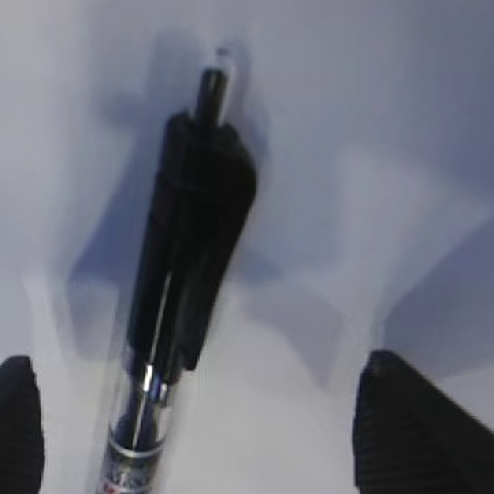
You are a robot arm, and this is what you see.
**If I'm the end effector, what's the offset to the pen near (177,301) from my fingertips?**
Head 0.3 centimeters left, 1.5 centimeters up and 0.0 centimeters back.

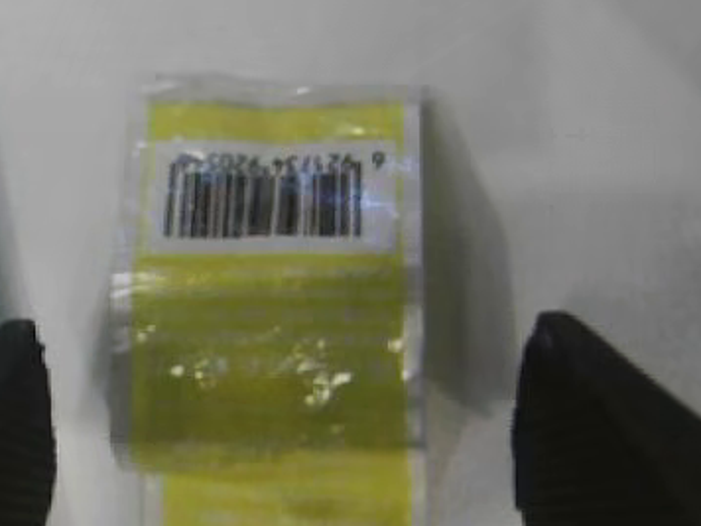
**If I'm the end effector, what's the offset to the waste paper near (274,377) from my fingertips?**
Head 0.0 centimeters left, 0.1 centimeters down and 0.5 centimeters back.

